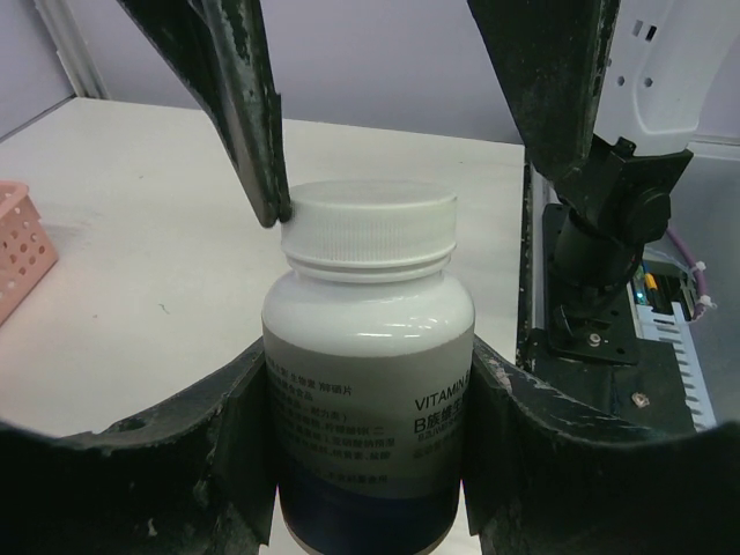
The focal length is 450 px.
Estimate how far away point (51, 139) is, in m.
0.622
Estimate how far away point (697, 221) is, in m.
0.477
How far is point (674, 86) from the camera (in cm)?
26.7
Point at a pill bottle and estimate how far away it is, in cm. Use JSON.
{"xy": [368, 320], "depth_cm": 8.6}
